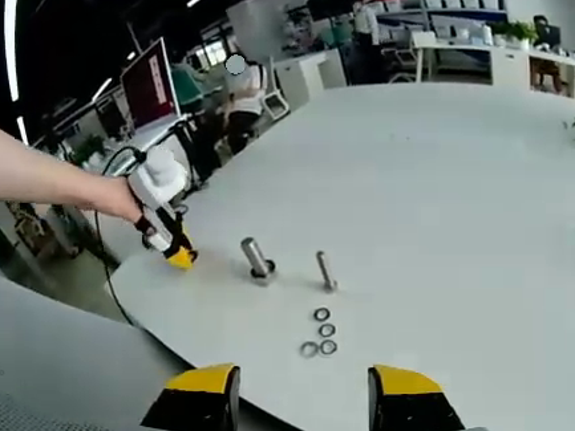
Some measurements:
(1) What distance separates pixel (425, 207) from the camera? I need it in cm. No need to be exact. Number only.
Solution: 38
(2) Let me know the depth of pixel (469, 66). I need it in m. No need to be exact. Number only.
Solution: 3.35
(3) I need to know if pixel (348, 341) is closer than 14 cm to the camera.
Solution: nope
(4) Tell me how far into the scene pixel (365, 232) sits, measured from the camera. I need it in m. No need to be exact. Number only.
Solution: 0.38
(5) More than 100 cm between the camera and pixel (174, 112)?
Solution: nope
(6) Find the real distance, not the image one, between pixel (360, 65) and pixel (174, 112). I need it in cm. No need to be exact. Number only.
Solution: 368
